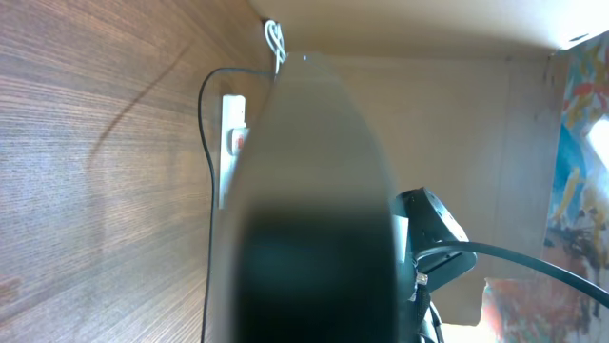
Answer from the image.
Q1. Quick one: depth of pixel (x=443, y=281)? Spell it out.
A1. twenty-four centimetres

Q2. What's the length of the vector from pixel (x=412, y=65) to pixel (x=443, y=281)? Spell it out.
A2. seventy-six centimetres

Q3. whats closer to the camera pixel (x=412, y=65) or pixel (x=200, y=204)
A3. pixel (x=200, y=204)

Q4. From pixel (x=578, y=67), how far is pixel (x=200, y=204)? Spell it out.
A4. two hundred eighty centimetres

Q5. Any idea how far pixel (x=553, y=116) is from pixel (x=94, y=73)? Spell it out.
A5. one hundred two centimetres

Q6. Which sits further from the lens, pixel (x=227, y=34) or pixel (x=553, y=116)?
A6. pixel (x=553, y=116)

